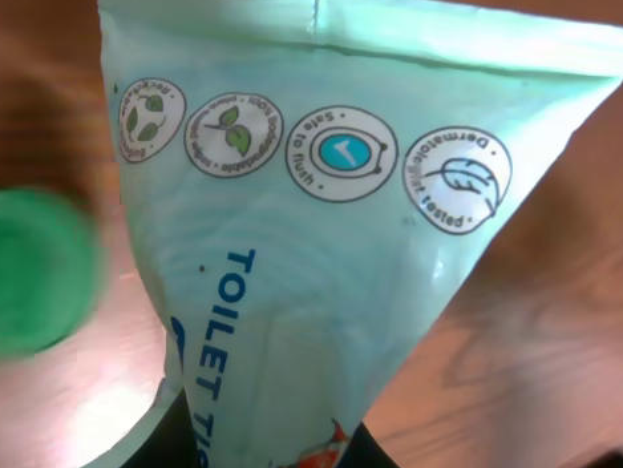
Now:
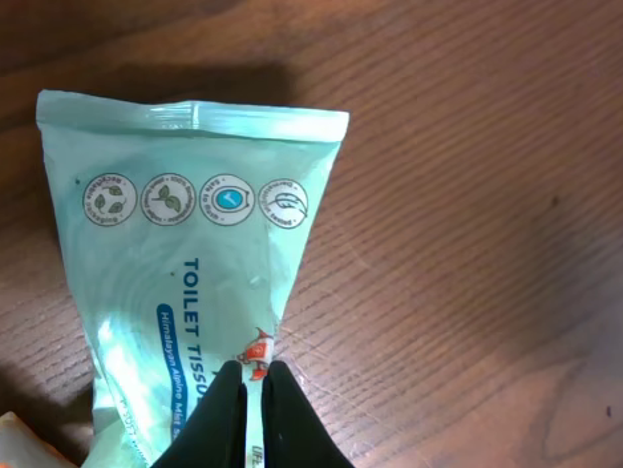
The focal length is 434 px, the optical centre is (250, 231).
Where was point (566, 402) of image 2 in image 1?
[471, 349]
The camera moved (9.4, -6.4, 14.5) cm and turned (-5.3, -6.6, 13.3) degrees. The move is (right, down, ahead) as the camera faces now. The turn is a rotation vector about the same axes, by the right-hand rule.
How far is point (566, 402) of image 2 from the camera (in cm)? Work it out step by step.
Same point in image 1: (471, 349)
Lens distortion: small
With the camera's turn undone = (471, 349) rotated by (5.3, 6.6, -13.3) degrees = (552, 252)
Parallax in y = 252 - 402 = -150 px
Pixels from centre = 252 - 231 = 21 px
Depth = (focal length · move down - pixels from centre · move ahead) / parallax = (434 · (-6.4) - 21 · 14.5) / (-150) = (-2777.6 - 304.5) / (-150) = -3082.1 / (-150) = 20.5 cm
